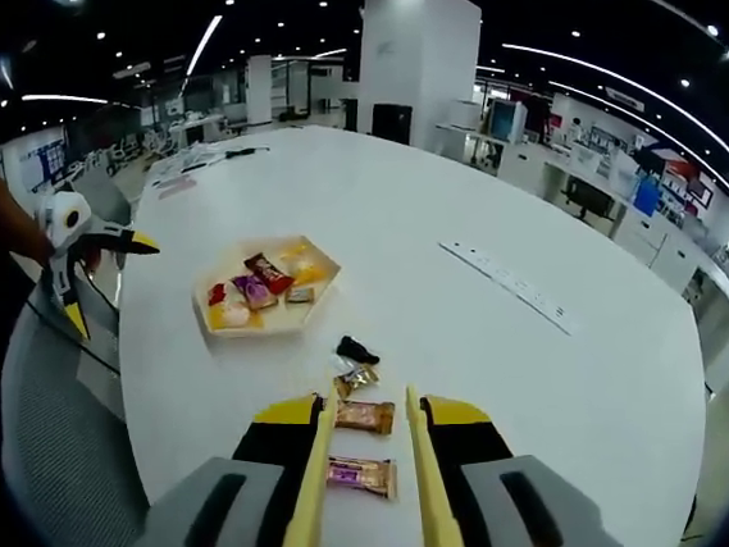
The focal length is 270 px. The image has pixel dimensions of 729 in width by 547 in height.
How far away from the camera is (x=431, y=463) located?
2.45 inches

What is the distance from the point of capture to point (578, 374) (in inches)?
10.51

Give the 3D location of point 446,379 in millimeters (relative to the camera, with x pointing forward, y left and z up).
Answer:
(278, -92, -120)

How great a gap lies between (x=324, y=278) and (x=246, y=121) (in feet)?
21.396

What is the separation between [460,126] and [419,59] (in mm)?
872

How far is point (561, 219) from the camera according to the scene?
678 mm

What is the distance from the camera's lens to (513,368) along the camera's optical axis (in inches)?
11.26

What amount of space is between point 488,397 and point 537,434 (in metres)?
0.077

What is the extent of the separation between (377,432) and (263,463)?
20.0 cm

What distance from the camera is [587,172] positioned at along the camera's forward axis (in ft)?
4.822

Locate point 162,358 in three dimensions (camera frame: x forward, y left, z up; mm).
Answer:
(270, 268, -108)

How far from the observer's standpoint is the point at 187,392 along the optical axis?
241 mm

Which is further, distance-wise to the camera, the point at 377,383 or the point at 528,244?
the point at 528,244

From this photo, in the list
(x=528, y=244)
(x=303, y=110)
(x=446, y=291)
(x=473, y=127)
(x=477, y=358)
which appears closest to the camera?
(x=477, y=358)

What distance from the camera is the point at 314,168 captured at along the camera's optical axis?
851 millimetres

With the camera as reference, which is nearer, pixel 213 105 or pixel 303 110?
pixel 213 105

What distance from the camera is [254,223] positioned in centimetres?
54.2

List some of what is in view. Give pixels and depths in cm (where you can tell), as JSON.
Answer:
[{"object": "snacks", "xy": [365, 415], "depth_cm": 23.5}, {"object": "flush cable strip", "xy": [507, 281]}, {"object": "white pillar", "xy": [415, 50], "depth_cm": 209.5}]
